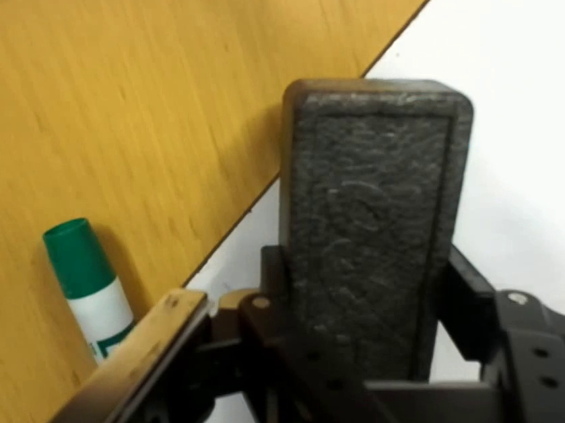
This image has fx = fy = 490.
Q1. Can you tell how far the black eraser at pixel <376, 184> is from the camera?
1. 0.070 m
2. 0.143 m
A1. 2.

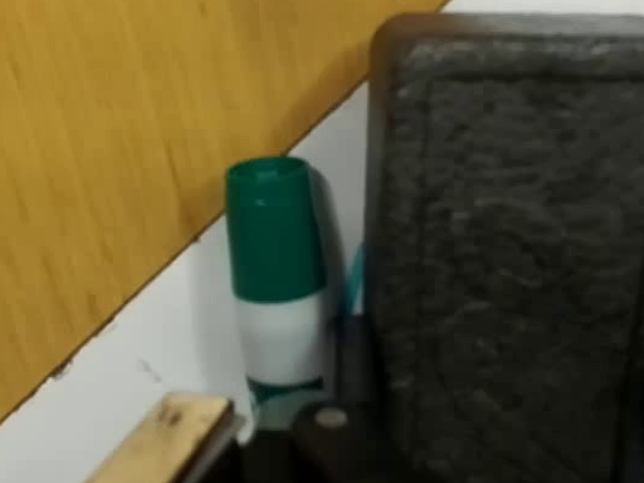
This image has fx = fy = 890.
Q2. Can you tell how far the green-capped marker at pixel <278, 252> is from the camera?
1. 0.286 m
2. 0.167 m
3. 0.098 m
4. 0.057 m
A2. 2.

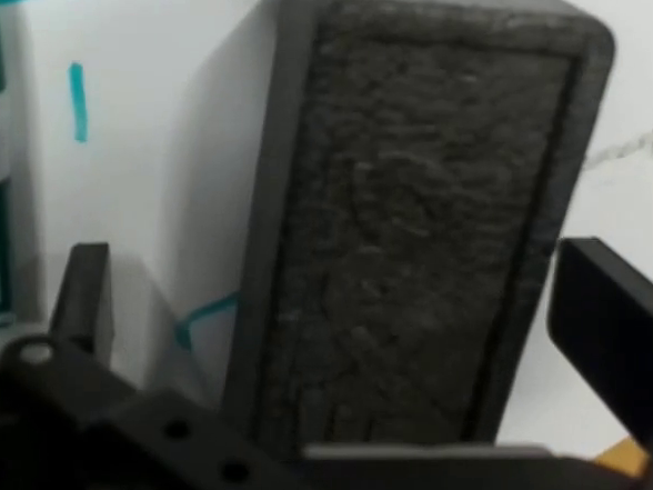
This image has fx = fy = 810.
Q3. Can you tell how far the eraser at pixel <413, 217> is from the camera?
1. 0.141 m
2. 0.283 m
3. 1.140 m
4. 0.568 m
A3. 1.

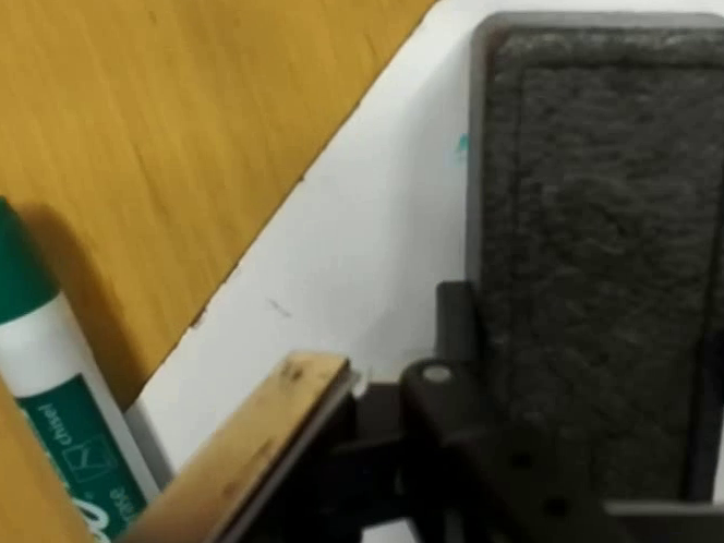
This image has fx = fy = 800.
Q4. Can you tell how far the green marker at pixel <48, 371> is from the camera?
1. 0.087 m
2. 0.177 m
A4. 2.

